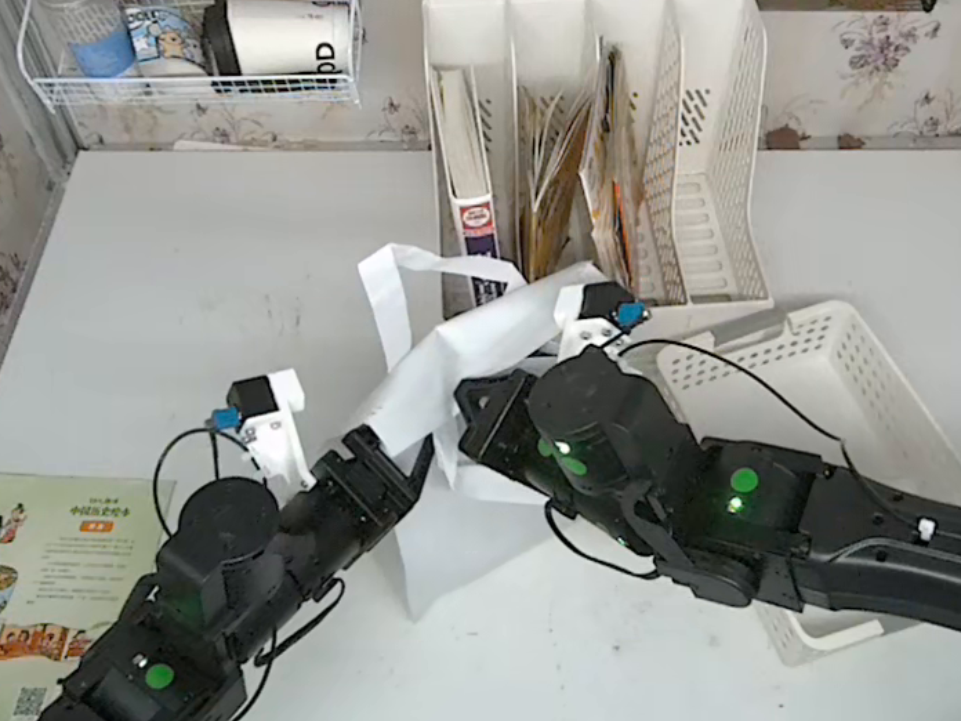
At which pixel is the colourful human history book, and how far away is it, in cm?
(610, 137), 92.3 cm
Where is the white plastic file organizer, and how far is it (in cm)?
(622, 127), 90.2 cm
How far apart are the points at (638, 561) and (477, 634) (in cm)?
15.3
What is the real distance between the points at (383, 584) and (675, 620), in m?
0.254
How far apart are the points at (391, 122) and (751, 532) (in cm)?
82.3
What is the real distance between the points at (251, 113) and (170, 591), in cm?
76.4
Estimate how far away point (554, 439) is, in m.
0.545
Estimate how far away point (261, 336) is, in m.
1.058
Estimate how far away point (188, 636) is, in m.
0.599
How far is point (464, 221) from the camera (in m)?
0.857
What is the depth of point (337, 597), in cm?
67.6
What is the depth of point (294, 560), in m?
0.642
